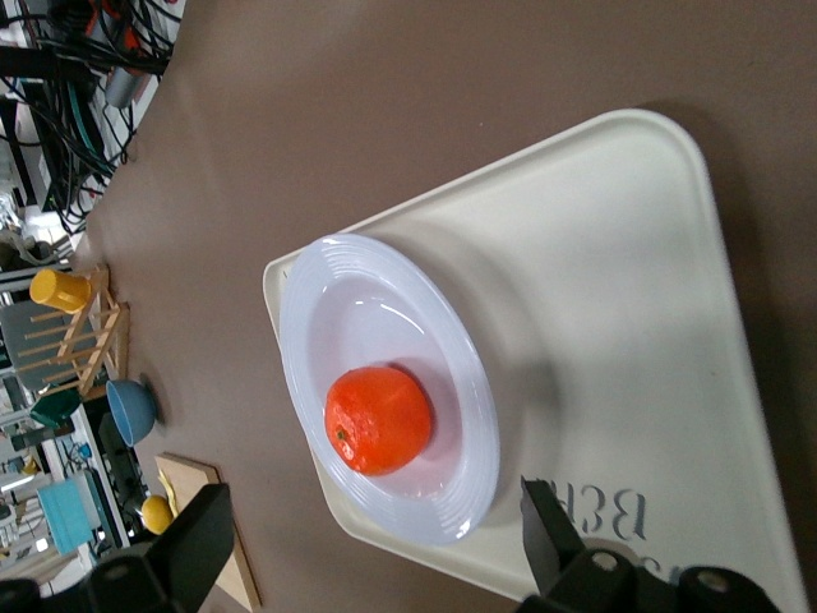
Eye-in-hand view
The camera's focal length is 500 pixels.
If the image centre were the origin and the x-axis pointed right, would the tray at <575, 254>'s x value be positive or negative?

positive

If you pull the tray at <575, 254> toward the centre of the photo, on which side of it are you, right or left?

left

